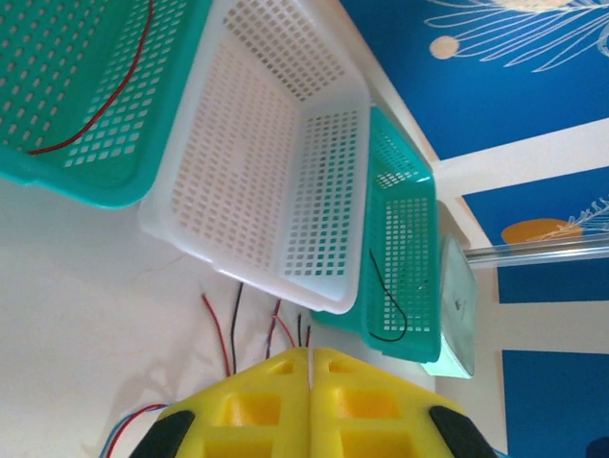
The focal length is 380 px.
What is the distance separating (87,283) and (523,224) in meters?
0.86

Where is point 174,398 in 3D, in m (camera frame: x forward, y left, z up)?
(0.352, 0.122, -0.159)

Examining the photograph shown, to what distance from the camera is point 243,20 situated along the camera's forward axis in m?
0.46

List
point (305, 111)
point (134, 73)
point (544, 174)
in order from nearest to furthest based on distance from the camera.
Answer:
point (134, 73) < point (305, 111) < point (544, 174)

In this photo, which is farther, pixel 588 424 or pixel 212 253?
pixel 588 424

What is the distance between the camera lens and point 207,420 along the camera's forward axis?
6.3cm

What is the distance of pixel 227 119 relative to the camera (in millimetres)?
453

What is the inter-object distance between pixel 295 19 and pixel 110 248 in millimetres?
342

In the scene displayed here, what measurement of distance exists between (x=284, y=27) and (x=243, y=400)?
1.593 ft

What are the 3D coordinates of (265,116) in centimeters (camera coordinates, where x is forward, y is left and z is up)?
(50.9, 5.3, 15.2)

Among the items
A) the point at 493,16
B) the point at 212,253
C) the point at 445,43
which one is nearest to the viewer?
the point at 212,253

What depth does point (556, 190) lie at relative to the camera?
0.72m

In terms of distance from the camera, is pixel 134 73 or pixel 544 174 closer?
pixel 134 73

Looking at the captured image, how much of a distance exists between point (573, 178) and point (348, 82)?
469 millimetres

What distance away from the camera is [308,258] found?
0.47 meters

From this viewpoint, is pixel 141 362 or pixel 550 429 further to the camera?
pixel 550 429

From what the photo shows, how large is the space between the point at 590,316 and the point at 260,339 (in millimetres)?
754

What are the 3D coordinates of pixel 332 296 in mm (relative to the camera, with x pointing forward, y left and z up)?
(424, -31, -75)

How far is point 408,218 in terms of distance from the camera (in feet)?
2.36

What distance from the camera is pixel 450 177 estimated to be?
2.444ft

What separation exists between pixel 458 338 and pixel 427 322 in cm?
17.3

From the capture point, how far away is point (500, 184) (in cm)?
73.5

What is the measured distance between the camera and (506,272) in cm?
94.2
